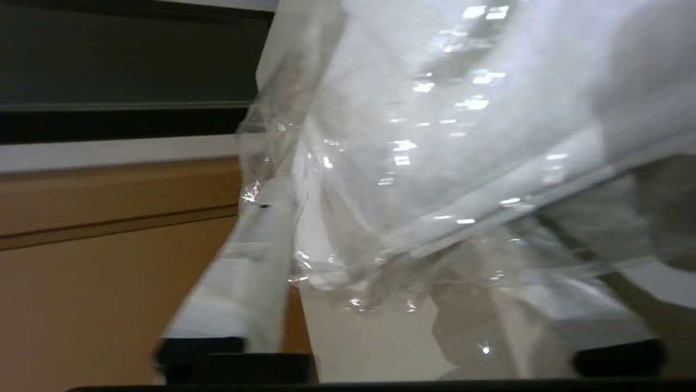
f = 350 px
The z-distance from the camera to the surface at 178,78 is 49.9 centimetres.
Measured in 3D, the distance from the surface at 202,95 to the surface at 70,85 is 16.3 centimetres.
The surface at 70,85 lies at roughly 47.0 centimetres from the camera.
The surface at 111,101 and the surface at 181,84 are 9.7 centimetres apart.
